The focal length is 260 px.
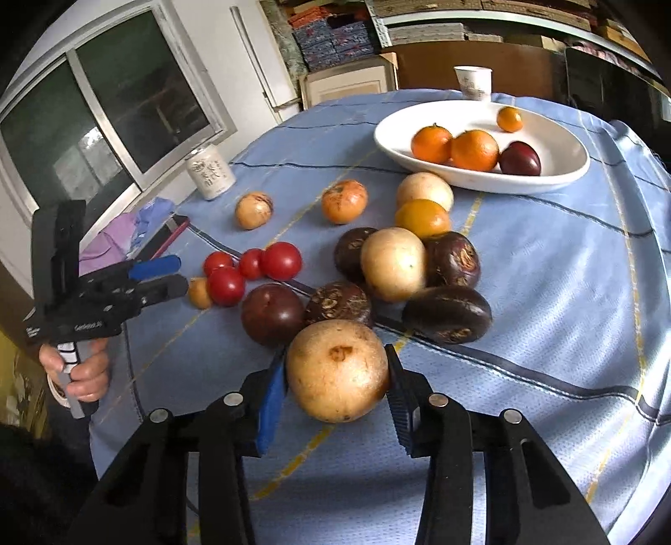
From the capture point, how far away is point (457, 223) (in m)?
0.19

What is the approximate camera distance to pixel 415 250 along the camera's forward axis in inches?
5.53

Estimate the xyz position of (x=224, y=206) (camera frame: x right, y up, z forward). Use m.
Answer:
(-0.170, 0.121, 0.353)

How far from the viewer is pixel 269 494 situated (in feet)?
0.32

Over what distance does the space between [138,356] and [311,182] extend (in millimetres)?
282

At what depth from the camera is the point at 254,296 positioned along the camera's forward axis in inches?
6.03

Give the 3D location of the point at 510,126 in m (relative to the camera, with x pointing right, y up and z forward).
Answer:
(0.231, 0.213, 0.237)

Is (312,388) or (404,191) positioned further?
(404,191)

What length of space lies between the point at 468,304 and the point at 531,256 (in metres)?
0.10

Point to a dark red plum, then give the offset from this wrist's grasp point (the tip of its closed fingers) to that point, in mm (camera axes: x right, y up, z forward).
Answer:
[271,313], offset (-39, 20, 16)

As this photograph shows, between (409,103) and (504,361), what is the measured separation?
0.54 meters

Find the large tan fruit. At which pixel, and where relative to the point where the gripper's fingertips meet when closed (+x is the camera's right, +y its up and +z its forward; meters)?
[338, 371], offset (-0.001, 0.004, -0.035)

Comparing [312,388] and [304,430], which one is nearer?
[312,388]

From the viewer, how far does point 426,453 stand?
0.06 meters

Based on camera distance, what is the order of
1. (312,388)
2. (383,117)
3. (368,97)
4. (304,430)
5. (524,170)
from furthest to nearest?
(368,97) → (383,117) → (524,170) → (304,430) → (312,388)

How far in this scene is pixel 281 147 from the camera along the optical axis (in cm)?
44.5

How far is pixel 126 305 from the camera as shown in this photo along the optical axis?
0.465ft

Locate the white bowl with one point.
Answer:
(558, 145)

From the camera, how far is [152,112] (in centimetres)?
86.7
